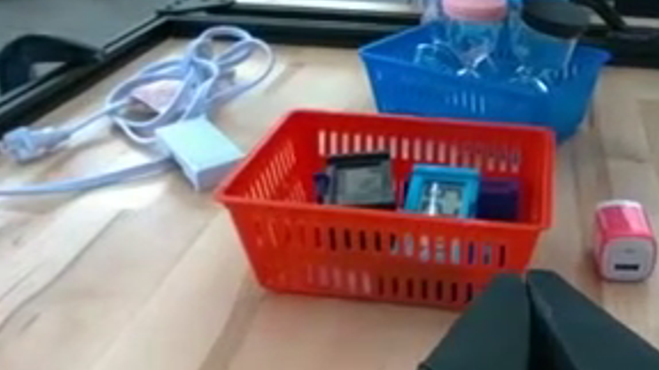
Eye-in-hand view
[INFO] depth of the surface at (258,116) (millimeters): 585
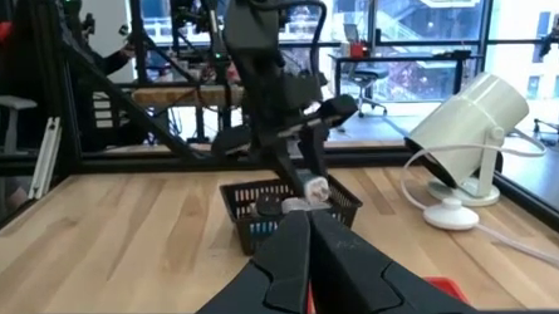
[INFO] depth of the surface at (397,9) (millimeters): 4131
